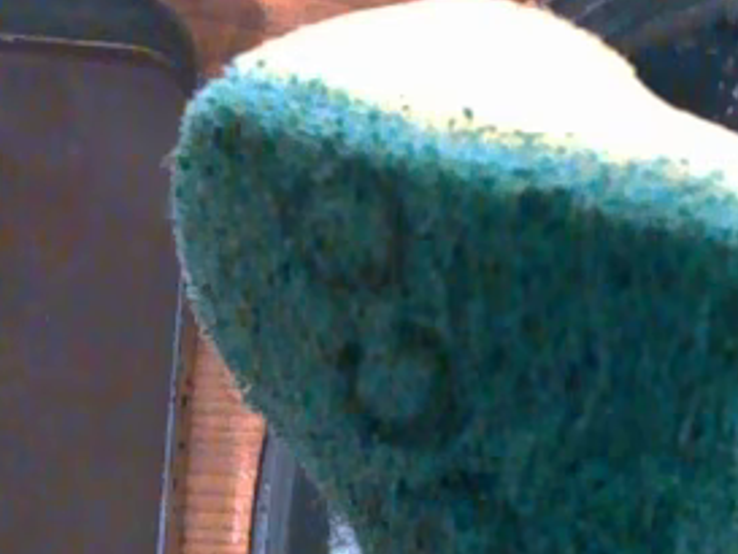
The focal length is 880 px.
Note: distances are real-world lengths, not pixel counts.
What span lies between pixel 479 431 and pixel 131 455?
0.188m

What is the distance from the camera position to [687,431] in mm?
57

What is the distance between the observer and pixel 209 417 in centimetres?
23.6

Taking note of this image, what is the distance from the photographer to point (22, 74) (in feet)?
0.799

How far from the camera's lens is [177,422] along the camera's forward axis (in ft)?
0.771

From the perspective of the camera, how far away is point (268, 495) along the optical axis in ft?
0.713

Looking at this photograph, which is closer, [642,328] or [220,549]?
[642,328]

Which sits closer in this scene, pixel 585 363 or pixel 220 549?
pixel 585 363

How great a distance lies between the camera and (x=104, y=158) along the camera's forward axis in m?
0.241

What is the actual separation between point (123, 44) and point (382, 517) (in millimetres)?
202

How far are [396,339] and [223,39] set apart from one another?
0.200 meters

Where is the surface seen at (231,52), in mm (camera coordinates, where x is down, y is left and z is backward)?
(-59, 34, -246)

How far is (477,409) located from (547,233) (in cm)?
1.3

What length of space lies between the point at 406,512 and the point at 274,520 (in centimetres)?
16.0

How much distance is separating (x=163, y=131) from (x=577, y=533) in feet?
0.657

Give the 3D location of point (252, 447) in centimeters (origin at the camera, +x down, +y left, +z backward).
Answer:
(4.3, 2.8, -23.5)

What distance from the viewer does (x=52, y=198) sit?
0.241m

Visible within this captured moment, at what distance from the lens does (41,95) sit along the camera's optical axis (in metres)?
0.243

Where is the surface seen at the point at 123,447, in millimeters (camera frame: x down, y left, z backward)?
(42, 58, -234)

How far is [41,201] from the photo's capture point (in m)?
0.241
